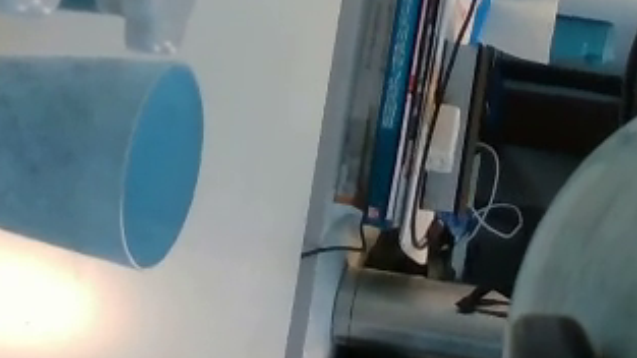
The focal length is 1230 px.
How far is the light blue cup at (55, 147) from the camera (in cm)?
32.3
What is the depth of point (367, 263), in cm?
69.7
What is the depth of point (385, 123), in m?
0.62
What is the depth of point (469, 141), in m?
0.66
